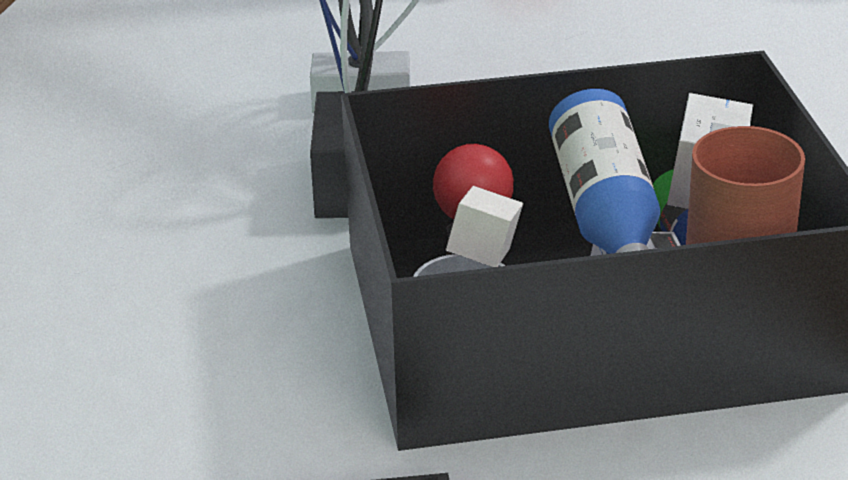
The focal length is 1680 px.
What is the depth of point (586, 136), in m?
1.44
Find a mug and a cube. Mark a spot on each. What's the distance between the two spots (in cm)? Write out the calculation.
Mug: pixel (743, 202), depth ≈ 134.7 cm
Cube: pixel (484, 226), depth ≈ 138.7 cm
Gap in the image plane ≈ 20.7 cm
Depth gap = 138.7 − 134.7 = 4.0 cm
Distance = √(gap in the image plane² + depth gap²) = √(20.7² + 4.0²) = 21.1 cm
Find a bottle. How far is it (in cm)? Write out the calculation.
Position in the image: (604, 171)
Edge pixels: (566, 184), (643, 161)
Size in the image = √((643 − 566)² + (184 − 161)²) = 80 px
Real size ≈ 6.8 cm
Distance from the camera = focal length × real size ÷ size in the image = 1680 × 6.8 ÷ 80 = 142.8 cm
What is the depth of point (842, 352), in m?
1.40
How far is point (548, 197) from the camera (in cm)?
162.6
